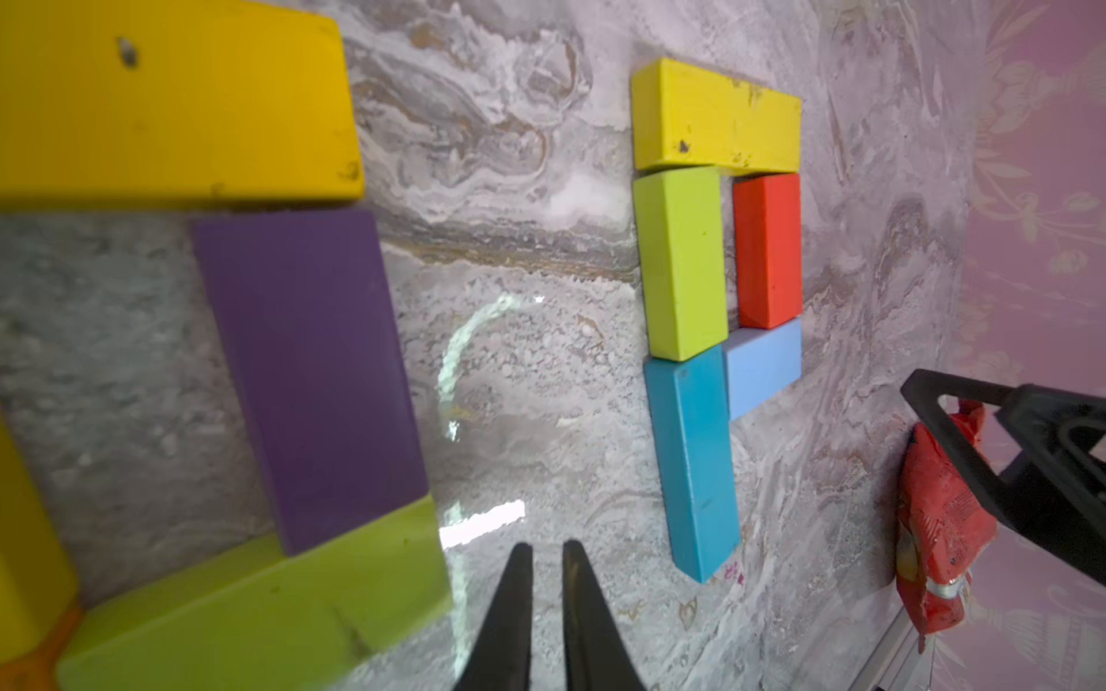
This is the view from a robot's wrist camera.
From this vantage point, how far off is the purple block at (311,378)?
7.4 centimetres

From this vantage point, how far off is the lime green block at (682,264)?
13.1 centimetres

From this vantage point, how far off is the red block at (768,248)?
16.2 centimetres

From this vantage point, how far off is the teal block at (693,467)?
14.8 centimetres

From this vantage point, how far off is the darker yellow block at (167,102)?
5.9 centimetres

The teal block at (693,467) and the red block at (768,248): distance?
9.1 centimetres

